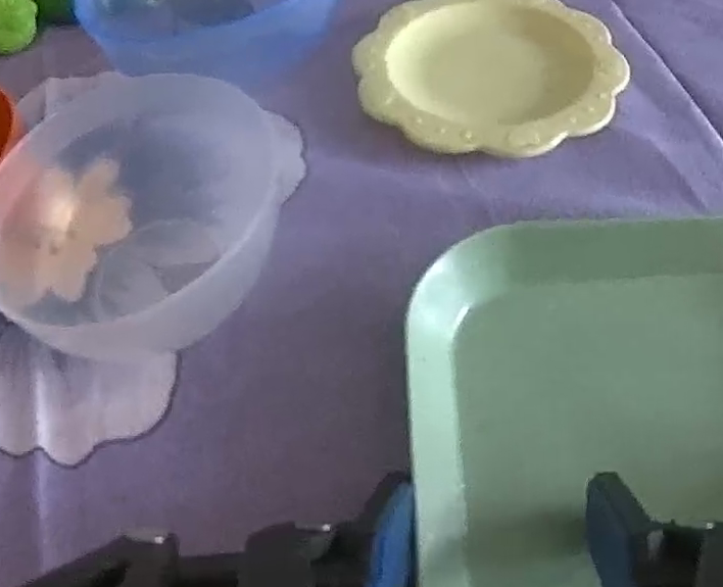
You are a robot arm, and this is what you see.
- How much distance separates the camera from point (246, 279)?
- 19.8 cm
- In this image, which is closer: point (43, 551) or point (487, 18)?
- point (43, 551)
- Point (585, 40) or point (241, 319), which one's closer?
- point (241, 319)
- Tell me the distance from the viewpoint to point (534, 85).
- 25.7 cm
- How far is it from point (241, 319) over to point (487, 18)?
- 15.7 cm
